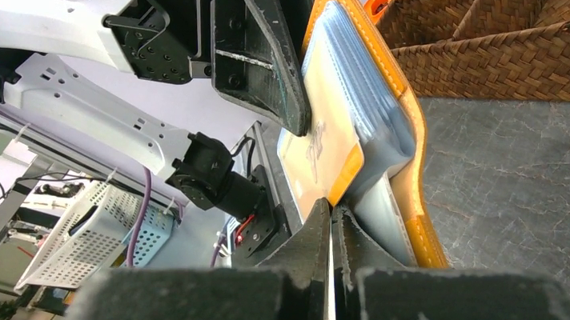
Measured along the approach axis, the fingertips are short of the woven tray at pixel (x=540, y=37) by 13.5 cm.
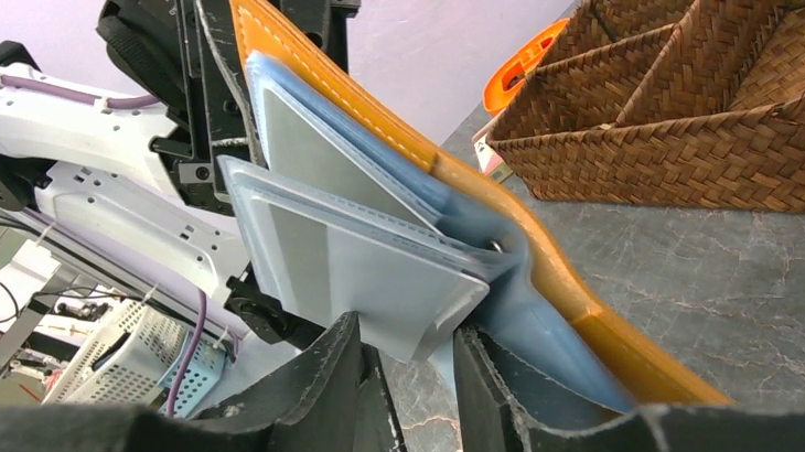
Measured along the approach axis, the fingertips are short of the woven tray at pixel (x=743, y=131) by 12.3 cm.
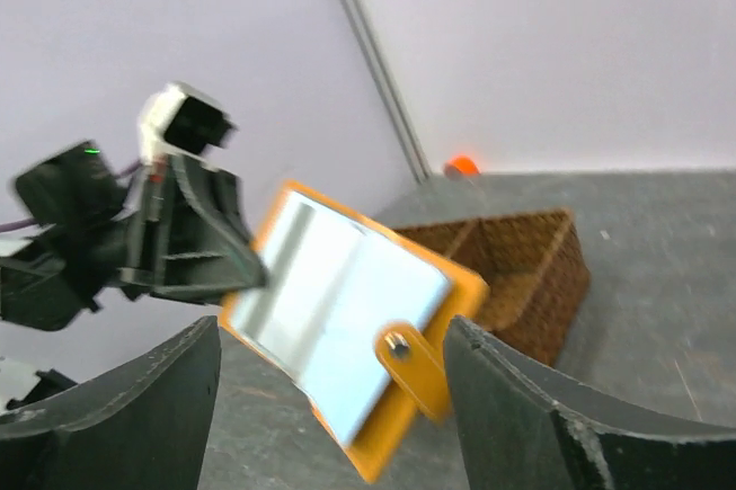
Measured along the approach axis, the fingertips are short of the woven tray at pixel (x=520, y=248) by 27.7 cm.
